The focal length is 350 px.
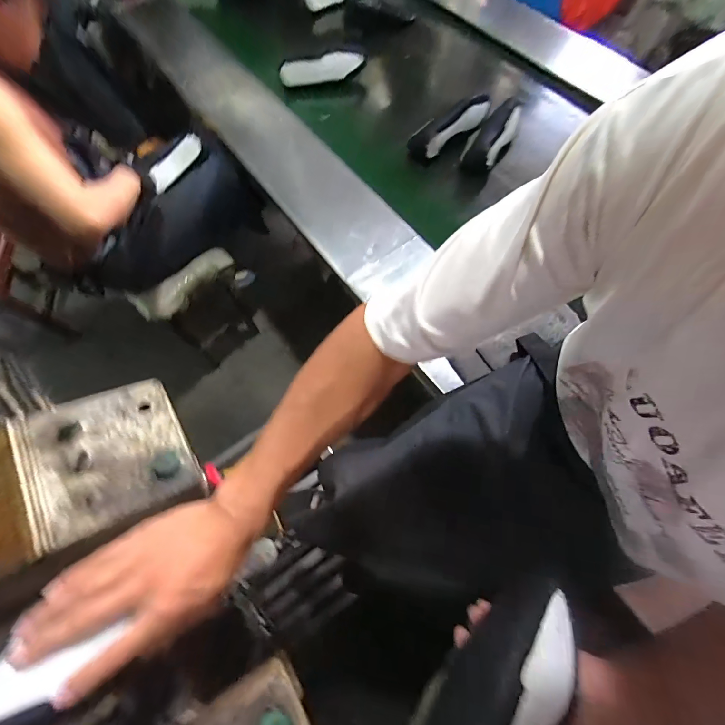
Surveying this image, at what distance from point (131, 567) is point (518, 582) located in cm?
51.0

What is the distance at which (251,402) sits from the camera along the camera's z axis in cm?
153.0

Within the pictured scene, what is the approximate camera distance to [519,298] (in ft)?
0.852

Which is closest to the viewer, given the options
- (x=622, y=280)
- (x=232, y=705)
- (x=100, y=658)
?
(x=622, y=280)

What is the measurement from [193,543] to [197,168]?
1.094 m

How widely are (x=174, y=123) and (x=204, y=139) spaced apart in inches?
23.25

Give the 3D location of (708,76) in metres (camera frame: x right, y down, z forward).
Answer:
(0.163, -0.134, 0.166)

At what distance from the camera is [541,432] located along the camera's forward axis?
1.787ft

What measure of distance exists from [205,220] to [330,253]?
0.579 meters

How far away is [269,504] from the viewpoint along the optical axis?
345 mm

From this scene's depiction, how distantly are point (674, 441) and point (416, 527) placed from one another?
1.363ft

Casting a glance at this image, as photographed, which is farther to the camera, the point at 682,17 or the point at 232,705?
the point at 682,17

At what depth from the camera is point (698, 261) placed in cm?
19.4

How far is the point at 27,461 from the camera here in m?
0.559

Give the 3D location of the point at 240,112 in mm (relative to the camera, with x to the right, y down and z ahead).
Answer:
(-472, -974, 1375)

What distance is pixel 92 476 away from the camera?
576 millimetres

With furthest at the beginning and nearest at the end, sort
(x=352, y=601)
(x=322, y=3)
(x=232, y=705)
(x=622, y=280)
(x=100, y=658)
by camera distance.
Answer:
(x=322, y=3) → (x=352, y=601) → (x=232, y=705) → (x=100, y=658) → (x=622, y=280)

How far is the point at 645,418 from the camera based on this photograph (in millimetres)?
274

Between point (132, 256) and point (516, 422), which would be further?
point (132, 256)

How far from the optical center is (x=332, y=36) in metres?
1.459

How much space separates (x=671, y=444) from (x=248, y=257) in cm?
133.2

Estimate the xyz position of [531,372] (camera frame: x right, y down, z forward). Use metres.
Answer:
(0.268, 0.016, 0.561)

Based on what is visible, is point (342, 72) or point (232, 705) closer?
point (232, 705)
